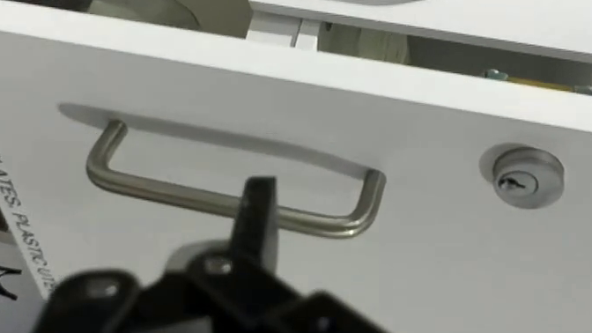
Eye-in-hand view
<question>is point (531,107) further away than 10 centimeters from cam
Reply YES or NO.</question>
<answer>YES</answer>
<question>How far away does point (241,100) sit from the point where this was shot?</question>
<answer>about 22.2 centimeters</answer>
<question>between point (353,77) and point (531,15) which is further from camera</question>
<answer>point (531,15)</answer>
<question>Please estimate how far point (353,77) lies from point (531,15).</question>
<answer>about 42.9 centimeters</answer>
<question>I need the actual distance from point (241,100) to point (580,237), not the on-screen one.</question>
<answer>about 12.8 centimeters</answer>
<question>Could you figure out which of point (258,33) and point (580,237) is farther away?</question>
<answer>point (258,33)</answer>
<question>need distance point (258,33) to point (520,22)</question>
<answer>about 24.7 centimeters</answer>
